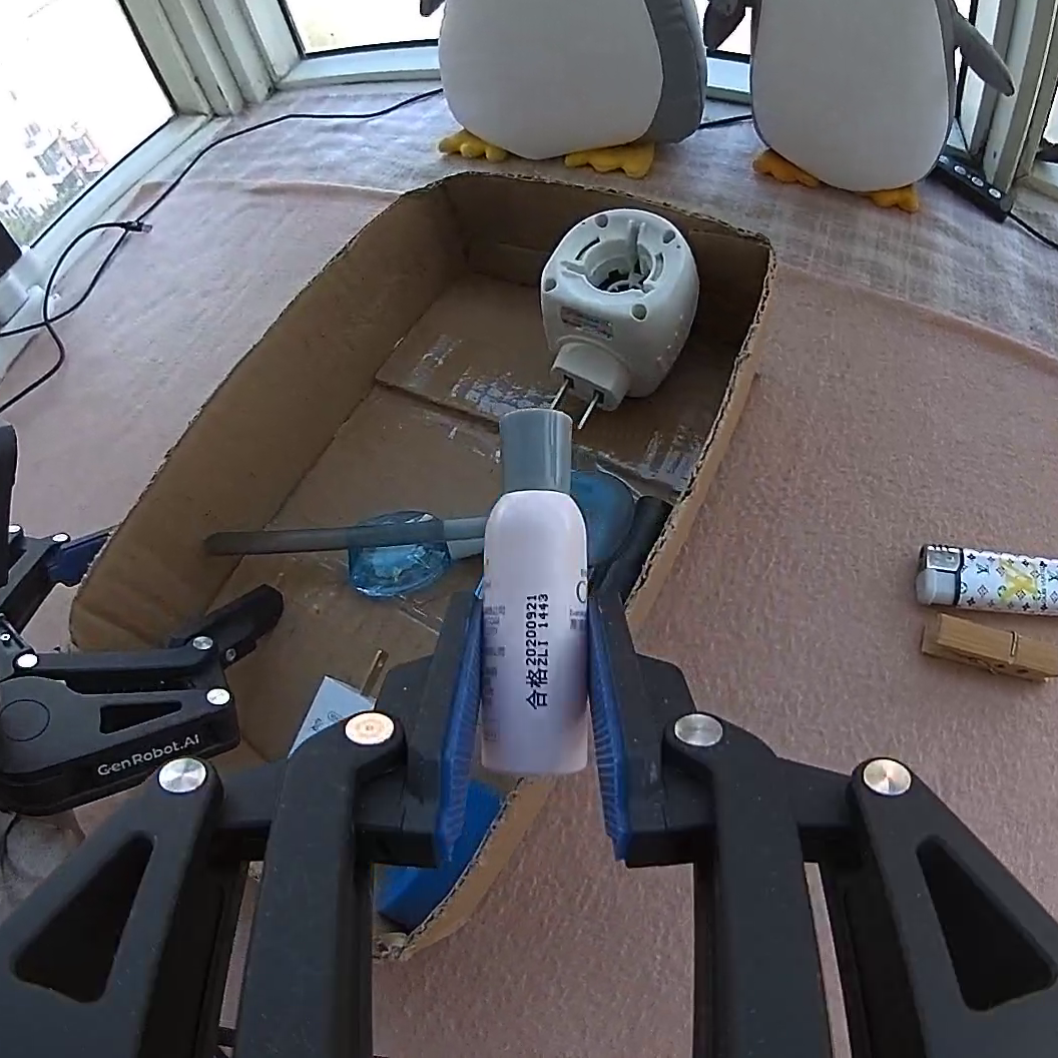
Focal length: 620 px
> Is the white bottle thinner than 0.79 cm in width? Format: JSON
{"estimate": false}
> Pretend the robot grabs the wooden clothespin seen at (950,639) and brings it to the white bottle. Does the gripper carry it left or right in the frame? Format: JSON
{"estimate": "left"}
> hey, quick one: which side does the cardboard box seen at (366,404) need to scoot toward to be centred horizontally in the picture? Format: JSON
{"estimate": "right"}
